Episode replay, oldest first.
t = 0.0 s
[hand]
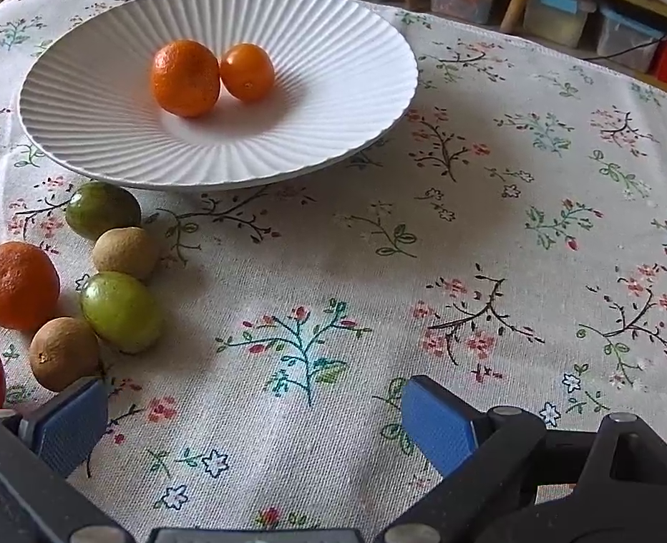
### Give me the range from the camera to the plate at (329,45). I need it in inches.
It's about 11.5 inches away.

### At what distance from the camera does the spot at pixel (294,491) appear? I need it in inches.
About 6.3 inches from the camera.

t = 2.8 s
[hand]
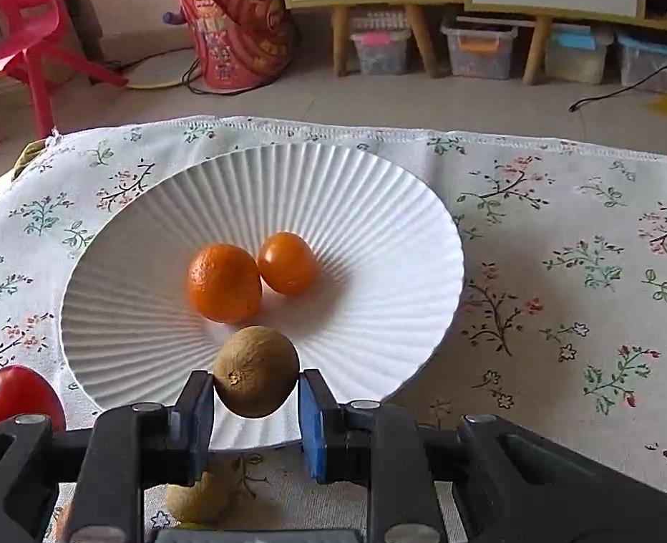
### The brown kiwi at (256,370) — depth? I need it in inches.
Roughly 5.5 inches from the viewpoint.

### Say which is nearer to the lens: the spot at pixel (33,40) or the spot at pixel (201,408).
It looks like the spot at pixel (201,408) is nearer.

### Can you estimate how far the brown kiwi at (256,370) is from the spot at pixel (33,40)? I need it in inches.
Around 52.3 inches, point to point.

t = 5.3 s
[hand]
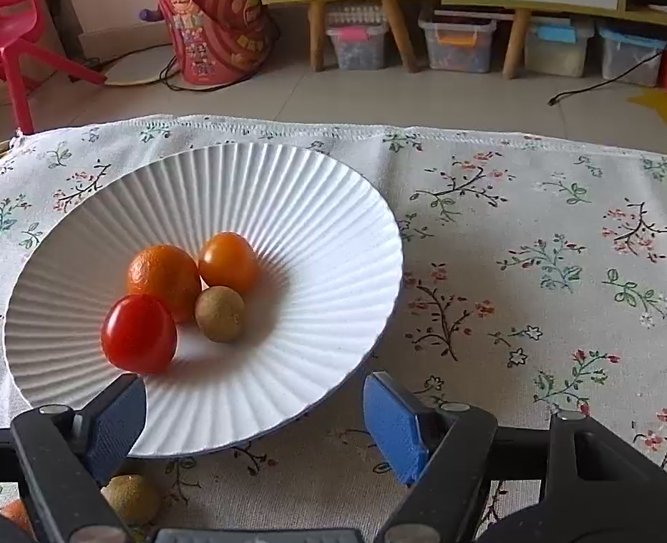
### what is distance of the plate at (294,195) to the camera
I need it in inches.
11.9 inches.

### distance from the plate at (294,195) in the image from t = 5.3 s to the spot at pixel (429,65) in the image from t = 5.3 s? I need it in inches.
I get 37.7 inches.

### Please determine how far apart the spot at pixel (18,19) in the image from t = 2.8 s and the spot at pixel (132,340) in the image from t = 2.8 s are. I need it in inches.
Roughly 55.8 inches in a straight line.

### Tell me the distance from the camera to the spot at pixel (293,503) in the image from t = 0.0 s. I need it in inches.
Roughly 6.2 inches from the viewpoint.

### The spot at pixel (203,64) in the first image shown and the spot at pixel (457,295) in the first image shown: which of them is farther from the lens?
The spot at pixel (203,64) in the first image shown, by depth.

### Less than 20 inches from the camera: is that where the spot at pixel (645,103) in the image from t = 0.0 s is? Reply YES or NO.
YES

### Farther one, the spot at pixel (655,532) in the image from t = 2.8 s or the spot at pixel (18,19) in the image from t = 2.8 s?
My answer is the spot at pixel (18,19) in the image from t = 2.8 s.

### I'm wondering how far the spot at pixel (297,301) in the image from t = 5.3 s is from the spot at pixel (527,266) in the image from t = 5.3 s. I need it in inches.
They're about 5.2 inches apart.

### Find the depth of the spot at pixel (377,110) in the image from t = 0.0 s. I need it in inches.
It's 9.4 inches away.

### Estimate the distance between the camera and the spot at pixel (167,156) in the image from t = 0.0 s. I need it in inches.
The camera is 9.1 inches from the spot at pixel (167,156) in the image from t = 0.0 s.

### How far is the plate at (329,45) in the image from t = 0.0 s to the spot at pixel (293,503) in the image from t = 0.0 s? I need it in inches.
Close to 9.6 inches.

